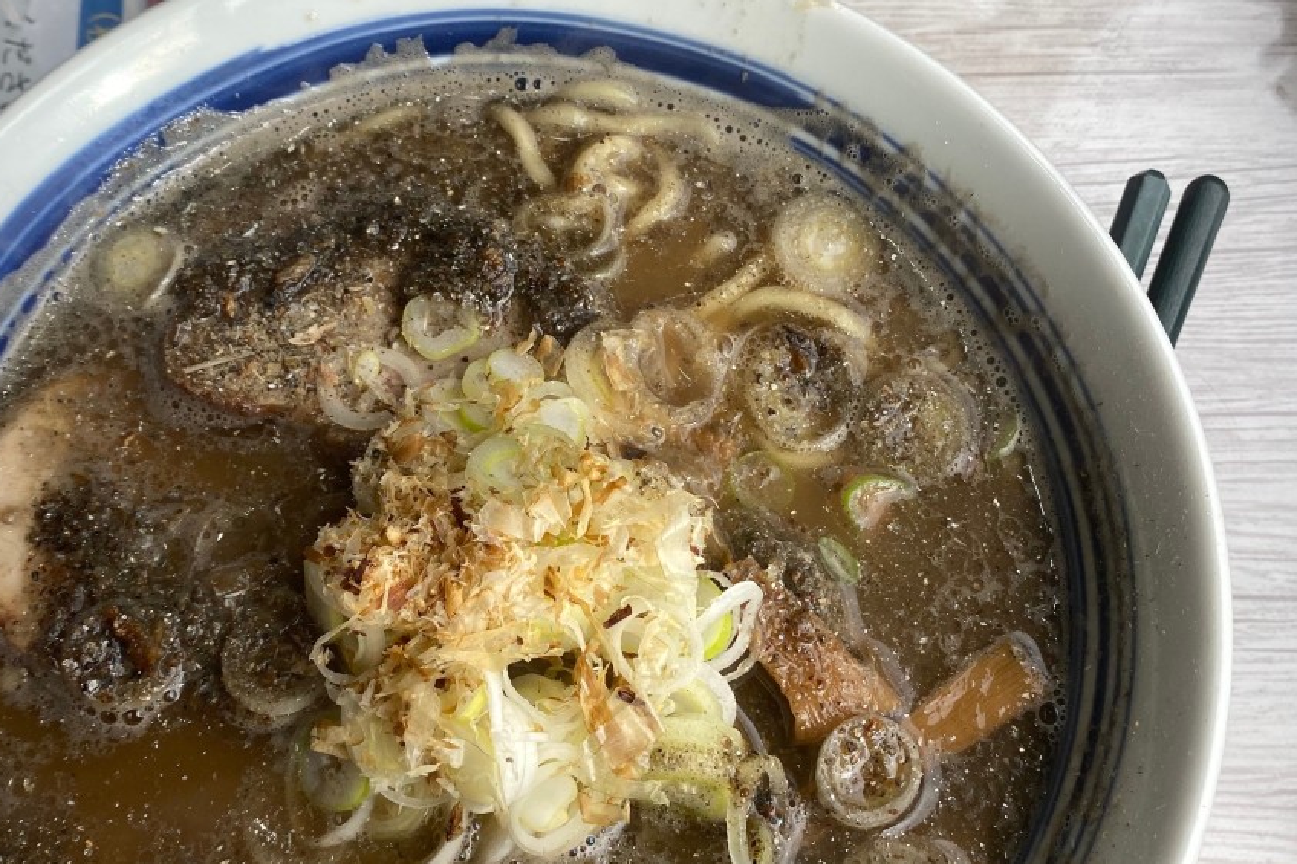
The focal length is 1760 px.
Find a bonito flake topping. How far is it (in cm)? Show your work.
Location: (523, 613)
Edge pixels: (433, 384), (607, 826)
Span in pixels = √((607 − 433)² + (826 − 384)²) = 475 px
True span ≈ 6.7 cm
Distance from the camera = focal length × true span / span in pixels = 1760 × 6.7 / 475 = 24.8 cm
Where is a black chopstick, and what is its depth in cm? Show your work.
Location: (1187, 251)
Edge pixels: (1167, 337), (1210, 178)
Span in pixels = √((1210 − 1167)² + (337 − 178)²) = 165 px
True span ≈ 2.5 cm
Distance from the camera = focal length × true span / span in pixels = 1760 × 2.5 / 165 = 26.7 cm
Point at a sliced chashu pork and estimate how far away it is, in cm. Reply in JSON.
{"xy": [6, 511], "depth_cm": 26.8}
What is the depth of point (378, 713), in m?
0.247
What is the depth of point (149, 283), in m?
0.284
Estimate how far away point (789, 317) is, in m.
0.283
